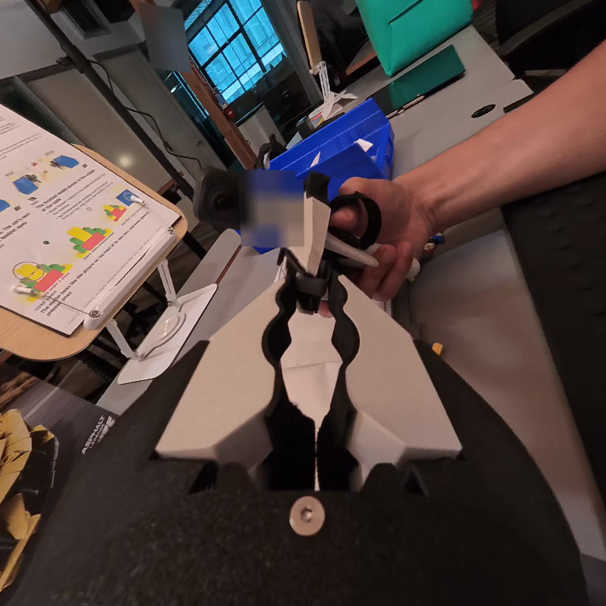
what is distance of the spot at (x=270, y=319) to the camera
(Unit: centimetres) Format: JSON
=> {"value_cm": 10.4}
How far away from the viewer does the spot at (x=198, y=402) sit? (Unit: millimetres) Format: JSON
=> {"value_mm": 75}
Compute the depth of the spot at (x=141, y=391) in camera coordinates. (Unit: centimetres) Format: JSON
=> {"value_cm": 47.8}
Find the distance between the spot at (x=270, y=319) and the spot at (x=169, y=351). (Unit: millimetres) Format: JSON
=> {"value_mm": 474}
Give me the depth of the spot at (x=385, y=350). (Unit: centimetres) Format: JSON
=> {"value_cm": 9.1}
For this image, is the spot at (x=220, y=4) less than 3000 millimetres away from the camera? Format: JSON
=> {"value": false}
